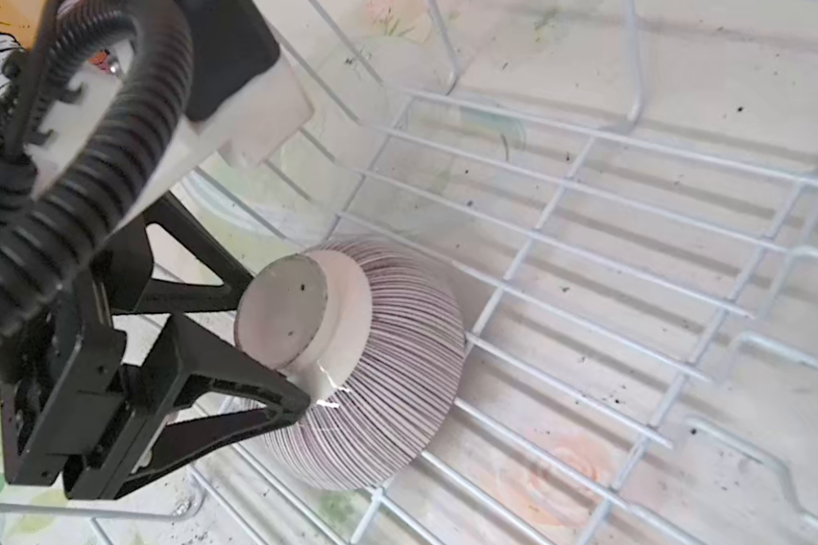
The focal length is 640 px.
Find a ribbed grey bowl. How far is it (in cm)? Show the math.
Pixel: (360, 437)
Edge pixels: (329, 488), (410, 253)
Size in the image = √((410 − 329)² + (488 − 253)²) = 249 px
Physical size ≈ 9.9 cm
Depth = focal length × physical size / size in the image = 640 × 9.9 / 249 = 25.4 cm
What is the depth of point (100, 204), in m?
0.09
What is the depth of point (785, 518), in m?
0.22
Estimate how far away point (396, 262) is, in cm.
27.5
